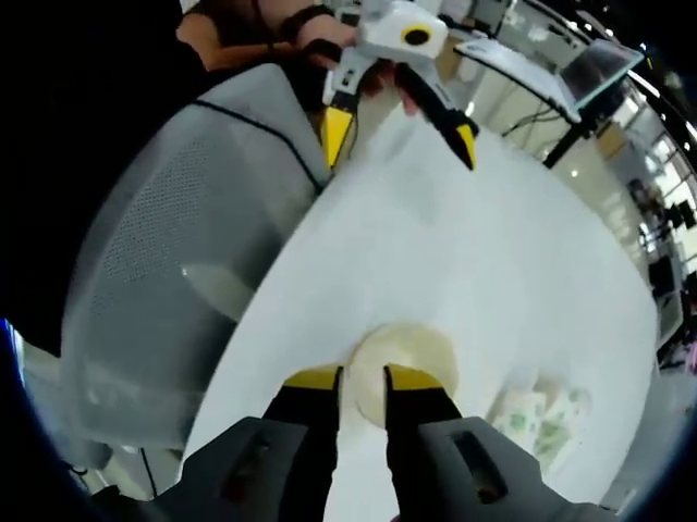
the point at (513, 172) depth value (mm) ... 325
true distance the point at (204, 296) to the point at (364, 196) (mm) ... 223
the point at (255, 336) depth value (mm) ... 213
less depth (the point at (204, 296) vs the point at (364, 196)) ... point at (204, 296)
farther from viewpoint the point at (163, 278) vs the point at (424, 255) ... point at (424, 255)
spatial distance the point at (254, 257) to the point at (255, 336) (mm) ... 93
the point at (254, 257) z-depth (mm) ... 252
